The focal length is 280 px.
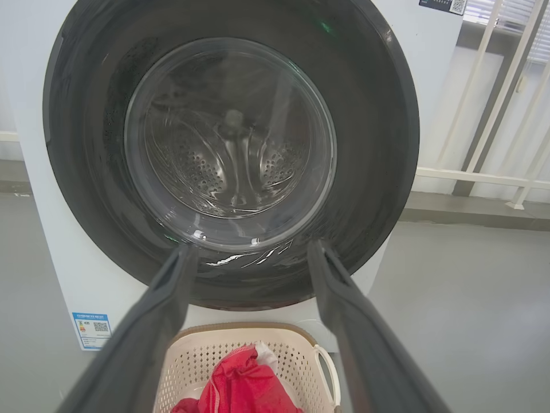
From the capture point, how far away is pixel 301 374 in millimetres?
540

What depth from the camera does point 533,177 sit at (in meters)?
1.404

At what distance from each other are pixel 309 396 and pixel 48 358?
54.0 cm

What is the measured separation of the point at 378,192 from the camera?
0.400 m

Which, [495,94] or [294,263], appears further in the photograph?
[495,94]

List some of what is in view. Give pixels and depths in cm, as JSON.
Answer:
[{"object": "steel drum", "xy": [232, 167], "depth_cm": 46.2}]

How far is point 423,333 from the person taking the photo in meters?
0.752

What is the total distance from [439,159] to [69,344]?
5.551 ft

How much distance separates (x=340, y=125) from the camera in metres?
0.379

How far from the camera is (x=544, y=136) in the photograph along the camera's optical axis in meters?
1.354

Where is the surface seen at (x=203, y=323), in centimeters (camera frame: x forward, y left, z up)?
(54.8, 14.0, -23.0)

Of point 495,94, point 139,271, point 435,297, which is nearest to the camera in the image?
point 139,271

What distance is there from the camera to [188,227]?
0.479 m

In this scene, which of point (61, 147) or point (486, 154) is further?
point (486, 154)

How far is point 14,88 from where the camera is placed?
32.9 cm

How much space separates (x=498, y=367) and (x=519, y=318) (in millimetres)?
258

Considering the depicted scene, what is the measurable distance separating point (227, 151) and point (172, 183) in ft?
0.363

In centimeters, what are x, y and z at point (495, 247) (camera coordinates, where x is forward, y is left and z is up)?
(120.2, -93.4, -17.3)
